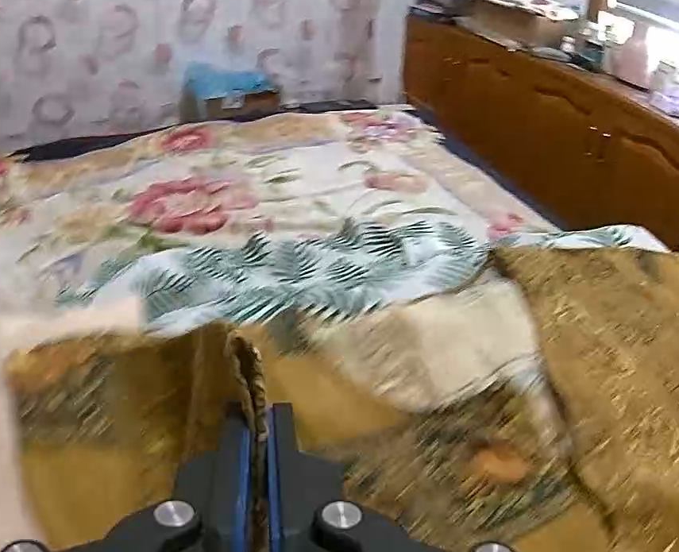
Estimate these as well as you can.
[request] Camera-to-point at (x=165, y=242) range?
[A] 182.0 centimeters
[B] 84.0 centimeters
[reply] [B] 84.0 centimeters
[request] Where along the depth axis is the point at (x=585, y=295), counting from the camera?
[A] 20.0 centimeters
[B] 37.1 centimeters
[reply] [B] 37.1 centimeters
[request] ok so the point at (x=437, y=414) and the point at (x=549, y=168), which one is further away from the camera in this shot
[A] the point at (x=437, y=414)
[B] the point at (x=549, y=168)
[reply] [B] the point at (x=549, y=168)
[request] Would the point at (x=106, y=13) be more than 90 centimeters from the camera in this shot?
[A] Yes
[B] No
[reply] [A] Yes
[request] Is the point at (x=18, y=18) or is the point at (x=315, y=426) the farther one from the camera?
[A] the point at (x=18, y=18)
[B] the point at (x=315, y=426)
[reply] [A] the point at (x=18, y=18)
